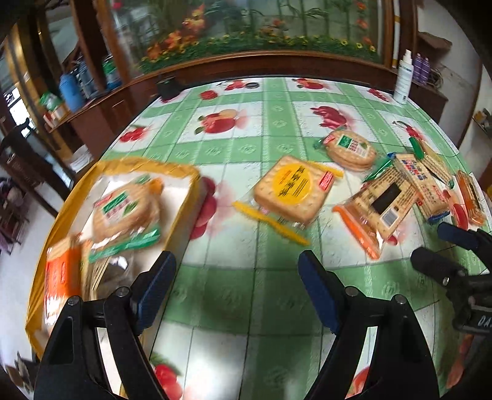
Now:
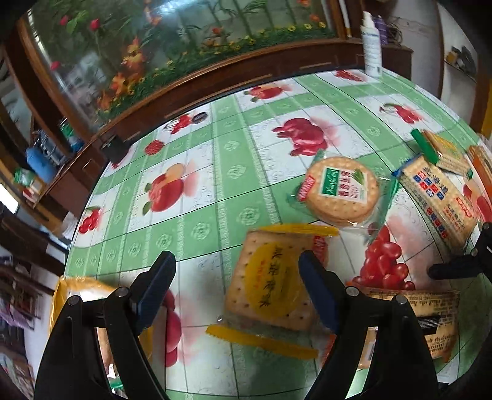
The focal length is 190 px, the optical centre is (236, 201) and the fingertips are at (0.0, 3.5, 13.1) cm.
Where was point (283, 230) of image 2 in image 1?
[307, 161]
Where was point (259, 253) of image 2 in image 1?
[289, 166]
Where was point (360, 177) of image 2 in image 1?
[364, 146]
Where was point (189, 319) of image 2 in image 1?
[226, 201]
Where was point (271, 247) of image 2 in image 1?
[297, 165]
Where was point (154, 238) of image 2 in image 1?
[204, 148]
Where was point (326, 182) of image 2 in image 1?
[342, 141]
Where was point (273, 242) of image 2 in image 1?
[300, 163]
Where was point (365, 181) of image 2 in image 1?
[367, 149]
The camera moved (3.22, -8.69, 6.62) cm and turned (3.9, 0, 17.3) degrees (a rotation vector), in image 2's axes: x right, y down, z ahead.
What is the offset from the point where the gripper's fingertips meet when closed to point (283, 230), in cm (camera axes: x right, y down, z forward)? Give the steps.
Match in image 1: (307, 161)
Lens distortion: too large to triangulate
Estimated depth ≈ 14.3 cm
Right of the camera = (x − centre x) × depth ÷ focal length = (283 − 236) × 14.3 ÷ 190 = 3.5 cm
Down from the camera = (y − centre y) × depth ÷ focal length = (230 − 201) × 14.3 ÷ 190 = 2.2 cm
From the fingertips = (right, down, depth) − fingertips = (3.5, 2.2, 14.3) − (0.0, 3.5, 13.1) = (3.5, -1.3, 1.2) cm
Is that point where the fingertips would close? no
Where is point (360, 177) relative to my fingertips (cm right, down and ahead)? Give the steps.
Match in image 1: (364, 146)
Lens distortion: too large to triangulate
Estimated depth ≈ 14.6 cm
Right of the camera ≈ 11.3 cm
Down from the camera ≈ -2.2 cm
From the fingertips = (right, down, depth) − fingertips = (11.3, -2.2, 14.6) − (0.0, 3.5, 13.1) = (11.3, -5.7, 1.5) cm
Is that point where the fingertips would close? no
